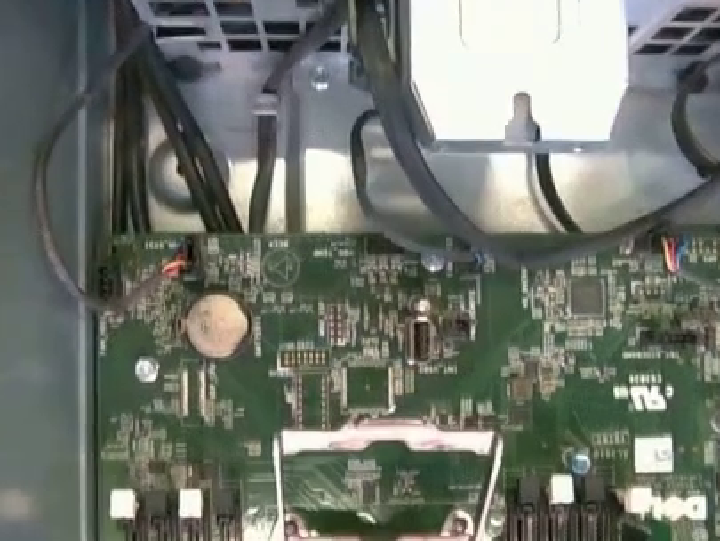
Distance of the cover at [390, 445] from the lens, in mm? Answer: 230
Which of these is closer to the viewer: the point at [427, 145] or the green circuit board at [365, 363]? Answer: point at [427, 145]
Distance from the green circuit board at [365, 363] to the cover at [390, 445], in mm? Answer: 28
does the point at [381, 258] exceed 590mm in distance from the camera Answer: no
